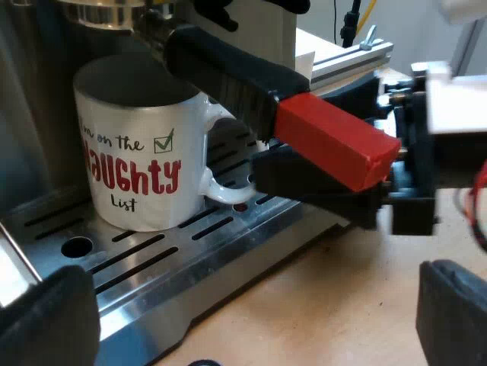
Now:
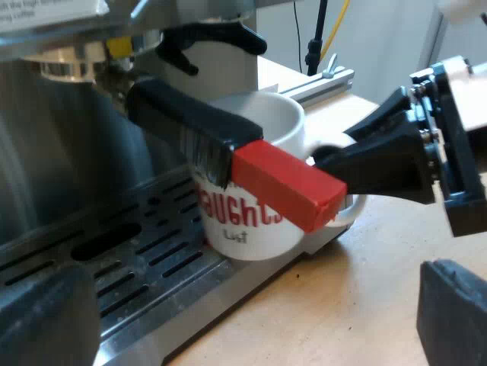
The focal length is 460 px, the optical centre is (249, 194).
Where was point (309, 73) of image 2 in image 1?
[344, 46]
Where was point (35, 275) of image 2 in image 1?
[63, 232]
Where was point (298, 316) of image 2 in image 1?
[327, 288]
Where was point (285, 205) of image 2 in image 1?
[332, 161]
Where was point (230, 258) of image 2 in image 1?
[262, 225]
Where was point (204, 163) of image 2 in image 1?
[245, 117]
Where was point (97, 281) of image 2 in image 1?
[127, 240]
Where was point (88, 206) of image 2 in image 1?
hidden
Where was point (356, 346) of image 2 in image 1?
[386, 322]
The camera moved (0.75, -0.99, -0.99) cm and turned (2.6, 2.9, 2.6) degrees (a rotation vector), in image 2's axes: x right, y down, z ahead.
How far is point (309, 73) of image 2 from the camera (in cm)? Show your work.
Match in image 1: (344, 46)
Lens distortion: small
With the camera's turn undone = (344, 46) rotated by (-2.6, -2.9, -2.6) degrees = (313, 66)
Disparity in y = 66 − 73 = -7 px, too small to triangulate
Estimated depth ≈ 115.4 cm
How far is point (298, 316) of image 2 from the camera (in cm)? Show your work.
Match in image 1: (327, 288)
Lens distortion: small
With the camera's turn undone = (327, 288) rotated by (-2.6, -2.9, -2.6) degrees = (309, 306)
Disparity in x = 309 − 298 = 11 px
Pixels from centre = 309 − 249 = 60 px
Depth = (focal length × move right − pixels from centre × move ahead) / disparity = (460 × 0.75 − 60 × (-0.99)) / 11 = (345 − (-59.4)) / 11 = 404.4 / 11 = 36.8 cm
